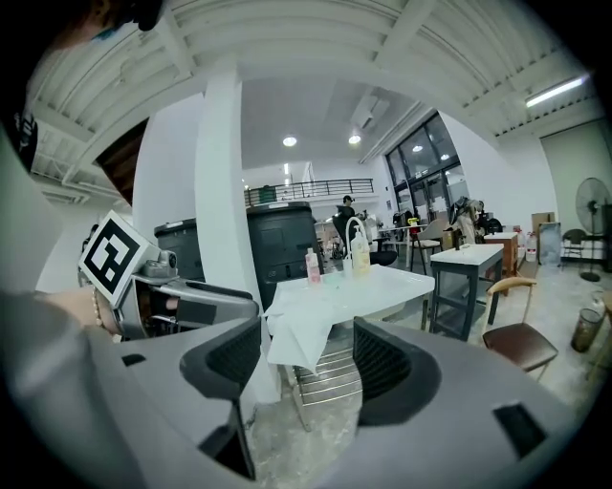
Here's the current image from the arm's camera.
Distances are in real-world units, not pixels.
The spot at pixel (271, 119) lies at a distance from the spot at pixel (423, 223) of about 21.4 feet.
The scene depth at the spot at pixel (297, 298) is 2.0 feet.
The distance from the camera to the spot at pixel (423, 223) is 15.0 feet.
In this image, the depth of the spot at pixel (299, 164) is roughly 19.7 feet.
The spot at pixel (395, 151) sits 16.3 feet from the camera.
Comparing the spot at pixel (291, 292) and the spot at pixel (271, 119), the more distant object is the spot at pixel (271, 119).
The spot at pixel (267, 297) appears at a camera distance of 3.2 feet.
